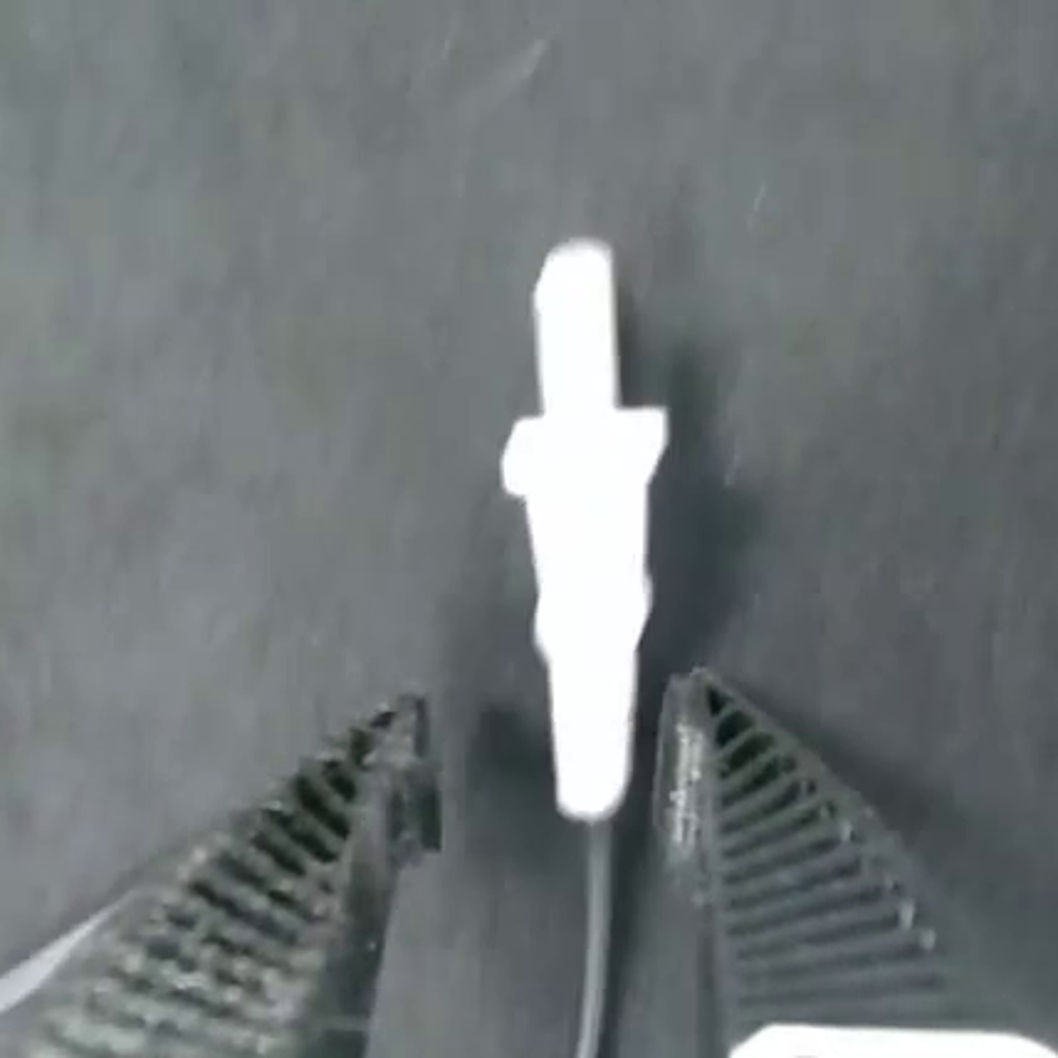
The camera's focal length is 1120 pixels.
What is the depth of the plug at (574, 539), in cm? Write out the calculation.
Real size ~ 5.7 cm
Edges: (553, 768), (603, 244)
Size in pixels = sqrt((603 - 553)**2 + (768 - 244)**2) = 526 px
Distance = focal length * real size / size in pixels = 1120 * 5.7 / 526 = 12.1 cm
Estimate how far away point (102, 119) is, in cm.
12.2
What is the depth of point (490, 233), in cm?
12.0
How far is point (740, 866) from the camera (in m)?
0.097
